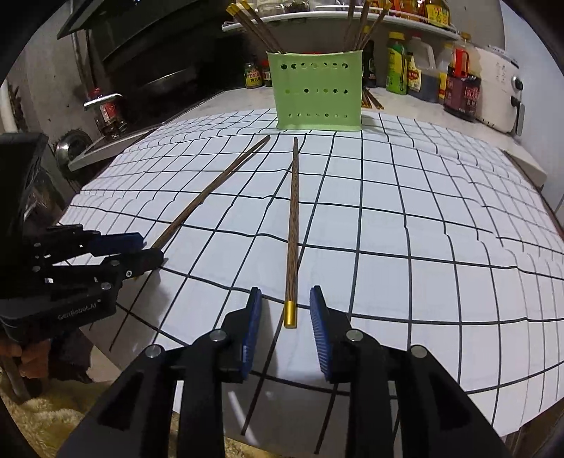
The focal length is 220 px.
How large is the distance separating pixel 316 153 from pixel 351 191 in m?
0.085

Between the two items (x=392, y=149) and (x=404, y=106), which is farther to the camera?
(x=404, y=106)

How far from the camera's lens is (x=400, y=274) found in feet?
0.436

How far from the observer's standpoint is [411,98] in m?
0.504

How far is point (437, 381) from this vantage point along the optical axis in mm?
47

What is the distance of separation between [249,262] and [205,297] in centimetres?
4.0

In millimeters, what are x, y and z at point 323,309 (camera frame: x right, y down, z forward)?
(18, 32, 98)

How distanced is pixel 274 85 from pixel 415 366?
355 mm

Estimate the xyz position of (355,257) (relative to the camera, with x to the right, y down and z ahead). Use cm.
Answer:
(5.0, 1.1, 14.7)

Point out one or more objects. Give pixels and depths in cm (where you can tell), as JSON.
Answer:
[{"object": "white appliance", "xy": [500, 92]}, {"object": "green perforated holder", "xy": [319, 94], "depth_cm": 26.3}, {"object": "dark stove", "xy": [158, 81], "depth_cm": 51.2}, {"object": "shelf", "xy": [317, 14]}]

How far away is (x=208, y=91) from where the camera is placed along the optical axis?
74.0 centimetres

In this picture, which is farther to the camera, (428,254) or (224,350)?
(428,254)

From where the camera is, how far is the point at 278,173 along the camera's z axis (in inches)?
8.90

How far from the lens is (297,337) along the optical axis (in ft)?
0.381

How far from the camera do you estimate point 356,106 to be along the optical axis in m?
0.267

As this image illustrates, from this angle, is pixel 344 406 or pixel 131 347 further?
pixel 131 347

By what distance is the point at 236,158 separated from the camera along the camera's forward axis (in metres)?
0.265

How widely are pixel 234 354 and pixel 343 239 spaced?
0.116m
